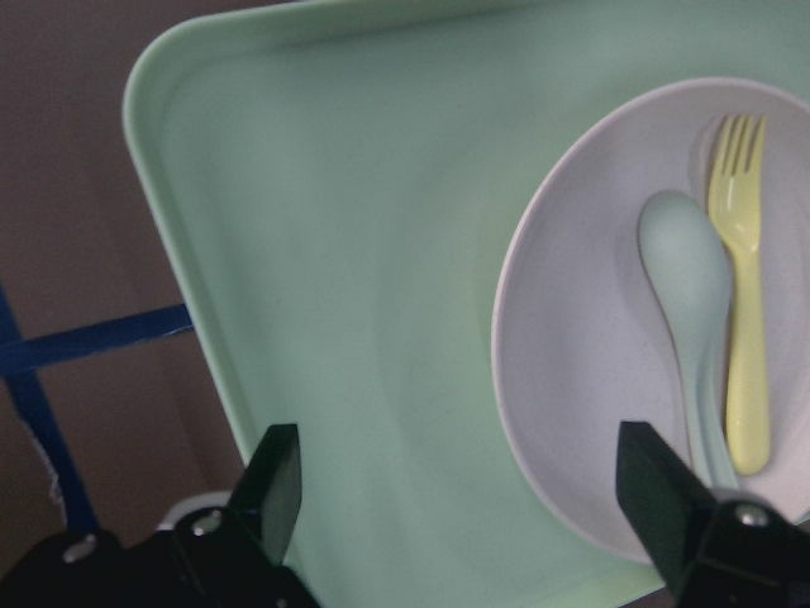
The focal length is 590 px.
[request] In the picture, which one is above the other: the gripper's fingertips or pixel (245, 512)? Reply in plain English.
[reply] The gripper's fingertips appear above pixel (245, 512) in the picture.
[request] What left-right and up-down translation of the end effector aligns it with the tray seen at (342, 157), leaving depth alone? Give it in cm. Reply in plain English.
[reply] Shift 4.0 cm to the left and 7.8 cm up.
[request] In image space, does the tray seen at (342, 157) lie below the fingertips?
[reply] No.
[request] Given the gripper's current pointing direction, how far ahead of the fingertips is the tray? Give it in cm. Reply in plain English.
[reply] 7.3 cm or so.
